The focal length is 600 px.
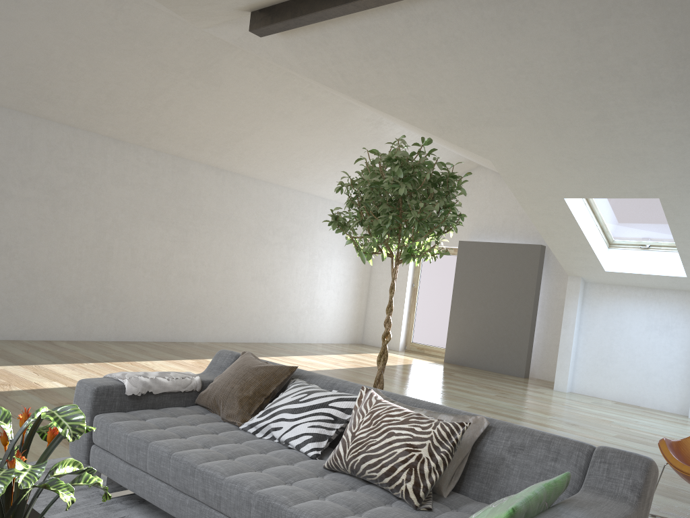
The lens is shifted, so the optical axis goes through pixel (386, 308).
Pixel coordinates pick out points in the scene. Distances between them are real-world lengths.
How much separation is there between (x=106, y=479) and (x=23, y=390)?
8.48 ft

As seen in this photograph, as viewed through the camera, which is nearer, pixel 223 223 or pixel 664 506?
pixel 664 506

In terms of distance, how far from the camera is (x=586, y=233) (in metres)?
7.64

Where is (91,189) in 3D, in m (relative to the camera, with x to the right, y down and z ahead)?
(-3.92, -1.59, 7.95)

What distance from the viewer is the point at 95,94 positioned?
713cm

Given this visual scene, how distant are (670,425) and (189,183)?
7417mm

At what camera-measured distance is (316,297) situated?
11.4m

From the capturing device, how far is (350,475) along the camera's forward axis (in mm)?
2397

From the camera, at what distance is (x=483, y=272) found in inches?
416

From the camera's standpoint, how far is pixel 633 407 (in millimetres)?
8118

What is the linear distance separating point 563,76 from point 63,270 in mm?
6490

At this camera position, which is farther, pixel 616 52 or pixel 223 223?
pixel 223 223

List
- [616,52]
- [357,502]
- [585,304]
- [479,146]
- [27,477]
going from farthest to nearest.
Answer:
[585,304] → [479,146] → [616,52] → [357,502] → [27,477]

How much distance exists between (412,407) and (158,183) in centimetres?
735

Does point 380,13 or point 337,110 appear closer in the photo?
point 380,13

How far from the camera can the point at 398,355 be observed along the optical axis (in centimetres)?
1114

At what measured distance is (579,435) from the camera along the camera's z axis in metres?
5.81

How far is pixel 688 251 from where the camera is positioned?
7095mm

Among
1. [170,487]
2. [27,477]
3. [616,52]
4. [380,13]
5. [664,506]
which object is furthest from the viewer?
[380,13]

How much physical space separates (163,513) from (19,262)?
5.96 meters

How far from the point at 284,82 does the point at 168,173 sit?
244cm

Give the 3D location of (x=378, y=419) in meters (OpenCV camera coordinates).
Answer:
(-0.03, 0.44, 2.37)

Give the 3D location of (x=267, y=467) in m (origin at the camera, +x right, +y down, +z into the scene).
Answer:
(-0.48, 0.64, 2.40)
